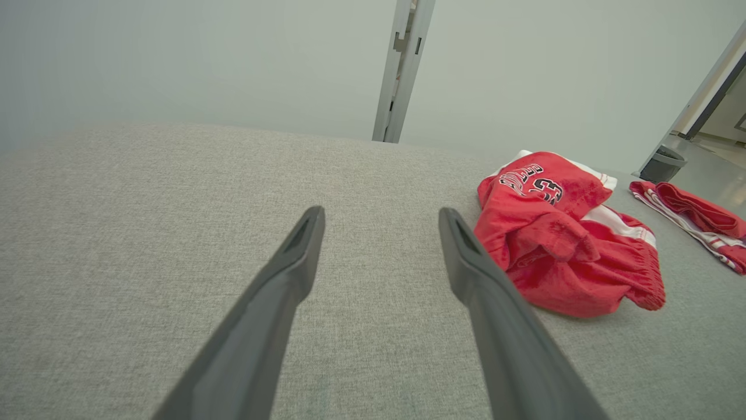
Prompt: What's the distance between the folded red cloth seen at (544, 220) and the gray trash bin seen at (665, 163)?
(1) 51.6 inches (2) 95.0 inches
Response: 1

